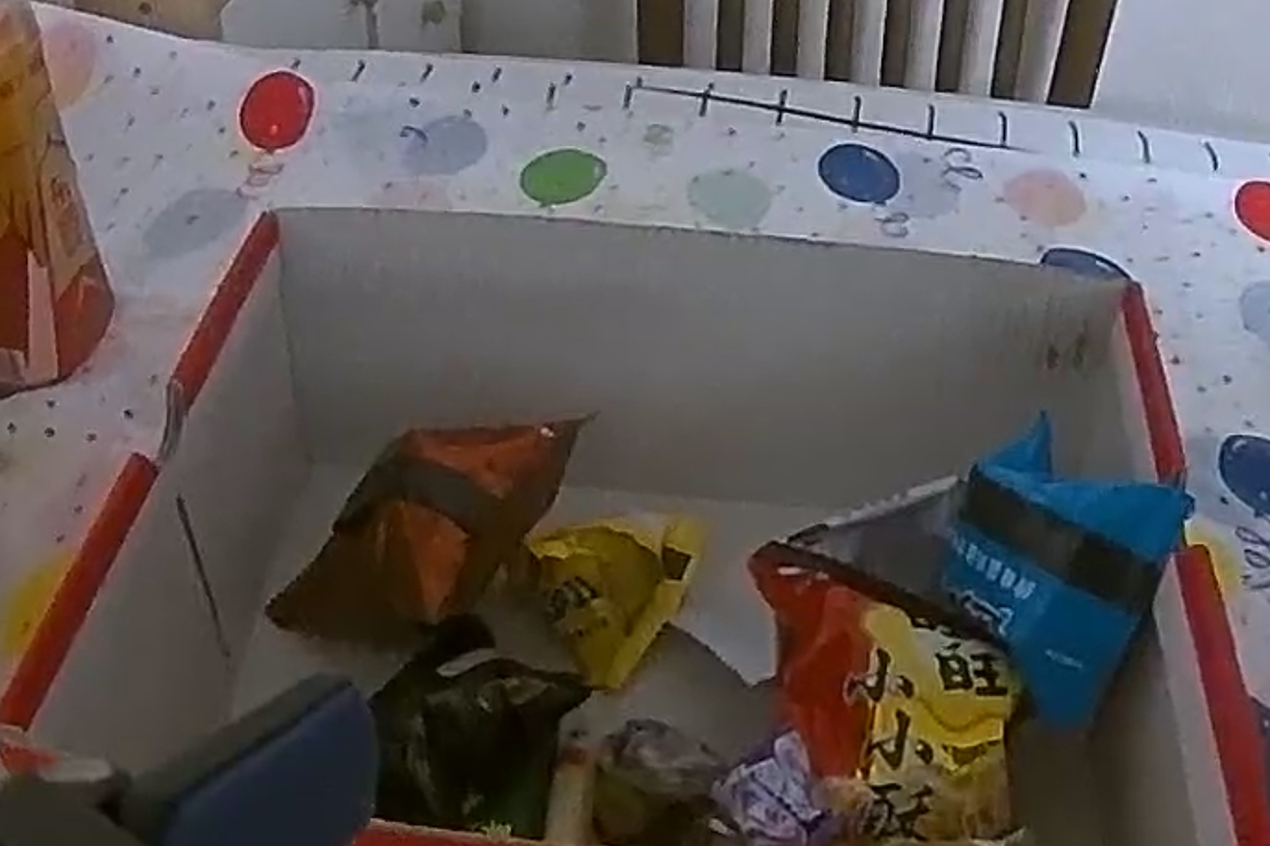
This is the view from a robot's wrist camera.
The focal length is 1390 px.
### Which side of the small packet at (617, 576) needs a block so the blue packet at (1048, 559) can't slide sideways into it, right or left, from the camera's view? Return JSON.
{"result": "right"}

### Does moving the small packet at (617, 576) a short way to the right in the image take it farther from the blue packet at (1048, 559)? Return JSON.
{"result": "no"}

